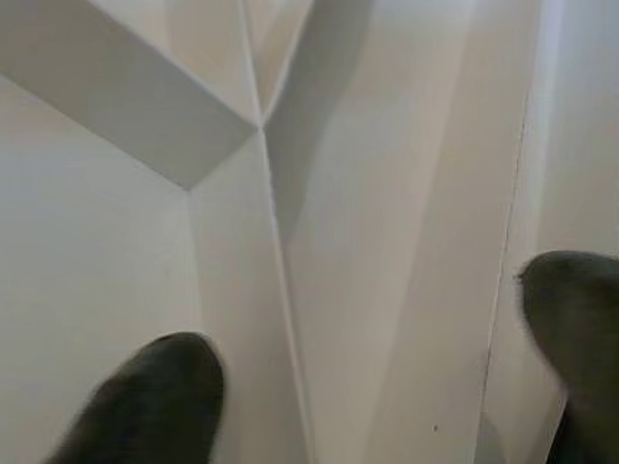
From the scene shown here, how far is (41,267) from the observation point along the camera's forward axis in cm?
11.1

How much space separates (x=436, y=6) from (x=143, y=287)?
13.3 cm

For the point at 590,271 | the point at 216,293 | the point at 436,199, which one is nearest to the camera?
the point at 590,271

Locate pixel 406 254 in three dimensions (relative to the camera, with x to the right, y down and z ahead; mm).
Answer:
(26, 6, 155)

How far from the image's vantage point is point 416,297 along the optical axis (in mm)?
150

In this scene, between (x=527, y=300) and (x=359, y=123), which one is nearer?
(x=527, y=300)

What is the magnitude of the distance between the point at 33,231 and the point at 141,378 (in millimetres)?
47

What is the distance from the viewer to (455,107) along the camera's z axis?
18.0cm

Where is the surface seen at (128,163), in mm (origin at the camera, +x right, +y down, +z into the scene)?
(-38, -14, 125)

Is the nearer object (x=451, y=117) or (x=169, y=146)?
(x=169, y=146)

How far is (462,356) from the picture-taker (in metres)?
0.143

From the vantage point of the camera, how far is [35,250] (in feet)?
0.363

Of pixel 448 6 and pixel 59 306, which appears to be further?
pixel 448 6

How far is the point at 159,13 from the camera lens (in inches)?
5.44

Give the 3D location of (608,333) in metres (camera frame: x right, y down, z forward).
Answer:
(0.040, 0.014, 0.078)

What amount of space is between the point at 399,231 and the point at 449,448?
5.6 centimetres

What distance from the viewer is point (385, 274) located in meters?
0.150

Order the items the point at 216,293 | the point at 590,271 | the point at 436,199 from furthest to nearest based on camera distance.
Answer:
the point at 436,199
the point at 216,293
the point at 590,271

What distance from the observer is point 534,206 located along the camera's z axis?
0.174 m

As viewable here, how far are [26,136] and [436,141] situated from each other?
0.110m

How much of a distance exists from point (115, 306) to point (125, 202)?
0.022 metres

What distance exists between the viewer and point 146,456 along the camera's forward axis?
0.228 ft
